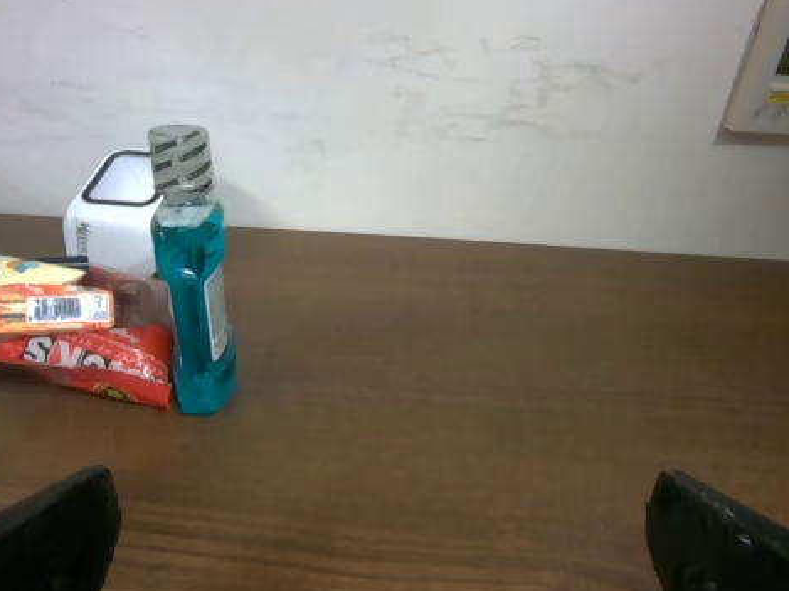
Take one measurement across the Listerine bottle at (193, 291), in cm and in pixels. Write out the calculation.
True size ≈ 17.6 cm
Edge pixels: (178, 126), (204, 411)
Apparent size = √((204 - 178)² + (411 - 126)²) = 286 px
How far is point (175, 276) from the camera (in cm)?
30.7
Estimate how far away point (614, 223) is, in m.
0.624
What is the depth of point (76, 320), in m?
0.345
